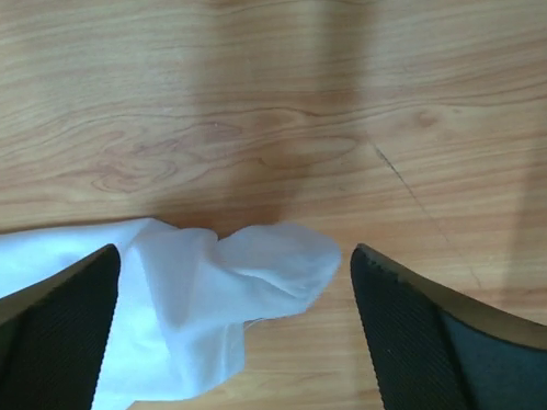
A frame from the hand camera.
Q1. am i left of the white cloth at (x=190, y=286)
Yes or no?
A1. no

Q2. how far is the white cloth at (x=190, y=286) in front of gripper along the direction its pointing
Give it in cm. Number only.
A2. 1.7

